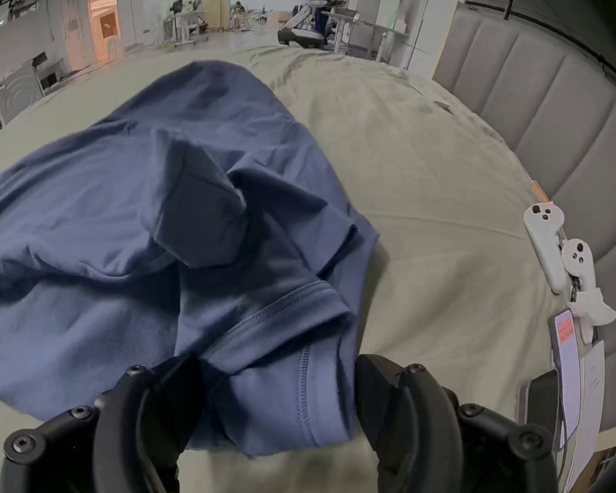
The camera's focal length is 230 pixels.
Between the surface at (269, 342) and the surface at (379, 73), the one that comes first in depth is the surface at (269, 342).
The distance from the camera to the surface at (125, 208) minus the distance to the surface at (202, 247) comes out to 34 mm.
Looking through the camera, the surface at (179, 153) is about 80 mm away.
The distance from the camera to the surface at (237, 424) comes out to 85 mm.
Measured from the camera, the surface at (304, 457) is 79 mm away.
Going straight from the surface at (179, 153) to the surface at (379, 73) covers 620 mm.
